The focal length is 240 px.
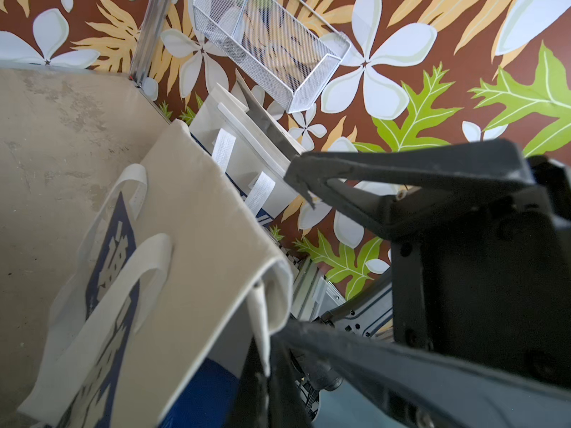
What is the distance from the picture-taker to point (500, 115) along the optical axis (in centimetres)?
45.0

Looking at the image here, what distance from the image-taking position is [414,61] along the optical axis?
46.4 cm

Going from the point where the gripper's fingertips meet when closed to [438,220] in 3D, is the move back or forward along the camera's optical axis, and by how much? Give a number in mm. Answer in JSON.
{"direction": "forward", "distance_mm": 20}

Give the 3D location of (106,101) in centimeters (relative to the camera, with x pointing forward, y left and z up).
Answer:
(54.0, 43.0, 25.1)

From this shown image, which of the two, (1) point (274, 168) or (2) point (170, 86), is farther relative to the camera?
(2) point (170, 86)

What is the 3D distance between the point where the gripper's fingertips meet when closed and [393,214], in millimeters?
84

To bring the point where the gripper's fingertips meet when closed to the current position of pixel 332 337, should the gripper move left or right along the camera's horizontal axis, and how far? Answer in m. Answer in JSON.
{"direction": "right", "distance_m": 0.019}

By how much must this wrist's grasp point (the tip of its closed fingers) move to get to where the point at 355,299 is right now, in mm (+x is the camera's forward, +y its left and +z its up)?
(293, -115, -77)

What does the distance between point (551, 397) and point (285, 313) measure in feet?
0.211

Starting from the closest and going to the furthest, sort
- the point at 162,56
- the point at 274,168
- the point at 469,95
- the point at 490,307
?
the point at 490,307 → the point at 274,168 → the point at 469,95 → the point at 162,56

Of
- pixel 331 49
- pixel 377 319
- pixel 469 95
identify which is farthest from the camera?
pixel 331 49

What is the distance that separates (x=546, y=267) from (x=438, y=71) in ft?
1.637

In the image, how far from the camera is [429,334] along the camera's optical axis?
108 millimetres

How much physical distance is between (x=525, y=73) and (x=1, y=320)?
2.650 ft

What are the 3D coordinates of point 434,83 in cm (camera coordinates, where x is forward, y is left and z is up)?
(46.6, -27.5, 22.8)

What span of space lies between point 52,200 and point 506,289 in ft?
1.695

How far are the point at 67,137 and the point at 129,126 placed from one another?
0.460ft

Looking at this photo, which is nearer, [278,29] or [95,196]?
[95,196]

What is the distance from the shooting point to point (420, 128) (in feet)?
1.639

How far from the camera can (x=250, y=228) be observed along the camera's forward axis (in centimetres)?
6.8

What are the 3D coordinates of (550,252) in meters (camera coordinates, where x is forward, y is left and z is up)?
(0.080, -0.081, -0.011)

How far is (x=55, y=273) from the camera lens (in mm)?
307

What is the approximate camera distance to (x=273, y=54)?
0.553 metres

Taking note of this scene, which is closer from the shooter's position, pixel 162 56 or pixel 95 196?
pixel 95 196

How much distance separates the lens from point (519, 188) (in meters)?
0.089

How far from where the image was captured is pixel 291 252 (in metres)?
0.734

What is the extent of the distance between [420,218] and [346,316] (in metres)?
0.301
